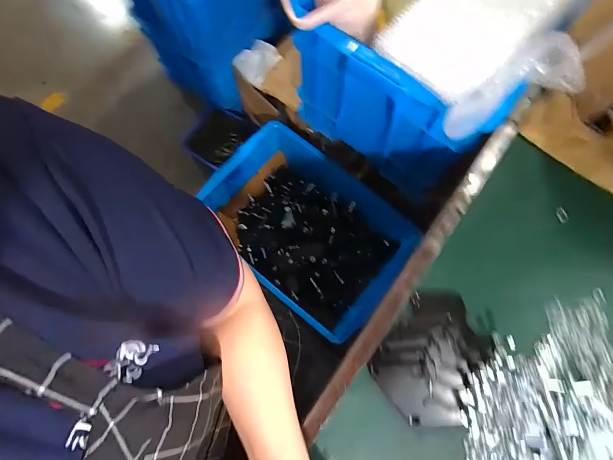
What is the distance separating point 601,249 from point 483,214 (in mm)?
149

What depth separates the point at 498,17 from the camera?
1.478ft

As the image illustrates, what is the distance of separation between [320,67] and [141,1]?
68.6 centimetres

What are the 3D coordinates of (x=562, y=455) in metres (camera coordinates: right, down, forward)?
(0.284, 0.250, 0.367)

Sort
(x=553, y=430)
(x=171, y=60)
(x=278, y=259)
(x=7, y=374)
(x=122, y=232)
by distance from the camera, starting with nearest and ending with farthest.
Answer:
(x=7, y=374)
(x=122, y=232)
(x=553, y=430)
(x=278, y=259)
(x=171, y=60)

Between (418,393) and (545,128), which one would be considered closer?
(418,393)

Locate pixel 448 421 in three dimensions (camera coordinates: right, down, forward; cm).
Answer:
(16.1, 21.7, 37.5)

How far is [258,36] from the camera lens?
3.472 ft

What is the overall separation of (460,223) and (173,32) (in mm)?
953

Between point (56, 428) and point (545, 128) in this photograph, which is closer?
point (56, 428)

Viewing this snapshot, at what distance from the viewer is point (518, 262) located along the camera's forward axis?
44.2 cm

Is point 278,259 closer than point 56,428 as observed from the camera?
No

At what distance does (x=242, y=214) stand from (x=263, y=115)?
345 mm

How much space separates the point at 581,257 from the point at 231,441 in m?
0.573

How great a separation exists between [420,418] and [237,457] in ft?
1.014

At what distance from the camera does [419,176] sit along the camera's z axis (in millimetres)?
676

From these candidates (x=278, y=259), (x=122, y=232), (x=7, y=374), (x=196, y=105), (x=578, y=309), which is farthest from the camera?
(x=196, y=105)

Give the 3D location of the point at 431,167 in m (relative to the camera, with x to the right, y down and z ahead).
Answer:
(0.235, -0.117, 0.621)

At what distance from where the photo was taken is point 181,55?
102.8 cm

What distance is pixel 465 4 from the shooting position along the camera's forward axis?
46.7 centimetres

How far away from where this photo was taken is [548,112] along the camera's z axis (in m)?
0.477

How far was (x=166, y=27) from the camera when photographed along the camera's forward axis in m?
0.953

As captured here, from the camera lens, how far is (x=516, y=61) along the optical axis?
1.439ft
